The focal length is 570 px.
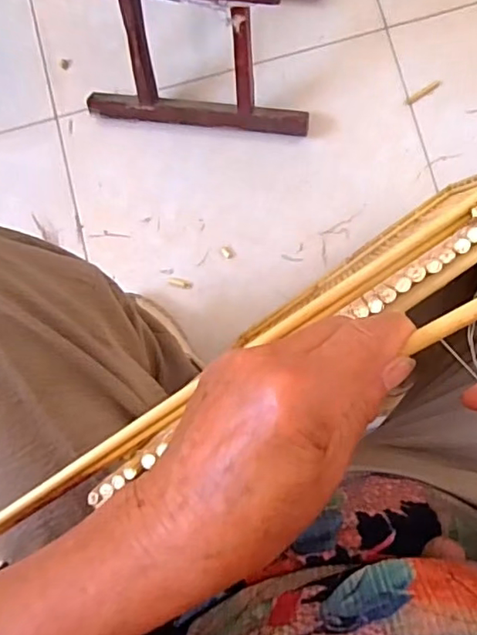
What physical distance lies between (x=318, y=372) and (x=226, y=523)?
5.8 centimetres

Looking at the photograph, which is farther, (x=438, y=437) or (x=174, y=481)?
(x=438, y=437)

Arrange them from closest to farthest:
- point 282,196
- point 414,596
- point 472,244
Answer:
point 414,596, point 472,244, point 282,196

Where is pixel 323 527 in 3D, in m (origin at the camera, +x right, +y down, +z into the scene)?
(0.047, 0.112, 0.305)

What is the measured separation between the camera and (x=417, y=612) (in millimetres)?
237

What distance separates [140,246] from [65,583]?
0.630m

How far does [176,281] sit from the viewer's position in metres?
0.791

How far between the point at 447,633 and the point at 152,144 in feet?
2.333

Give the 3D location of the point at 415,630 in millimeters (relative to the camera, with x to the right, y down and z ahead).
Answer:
(74, 129, 230)

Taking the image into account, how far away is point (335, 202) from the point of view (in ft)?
2.513

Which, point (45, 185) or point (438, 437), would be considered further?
point (45, 185)

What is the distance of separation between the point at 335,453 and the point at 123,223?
2.190 ft

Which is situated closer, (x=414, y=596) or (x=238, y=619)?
(x=414, y=596)

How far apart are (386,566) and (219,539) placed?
11.3cm

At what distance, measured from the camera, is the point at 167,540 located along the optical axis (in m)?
0.201

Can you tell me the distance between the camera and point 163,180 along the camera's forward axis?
80.2cm

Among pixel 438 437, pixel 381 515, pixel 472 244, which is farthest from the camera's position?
pixel 438 437

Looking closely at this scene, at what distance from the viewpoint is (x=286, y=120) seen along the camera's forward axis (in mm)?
758

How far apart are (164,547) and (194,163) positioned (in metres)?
0.654

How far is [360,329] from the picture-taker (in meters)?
0.211

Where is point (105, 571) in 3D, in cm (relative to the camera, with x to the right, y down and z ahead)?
(-4.4, 8.6, 20.6)

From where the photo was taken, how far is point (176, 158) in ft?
2.603

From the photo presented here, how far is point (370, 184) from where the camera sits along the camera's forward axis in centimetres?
76.1
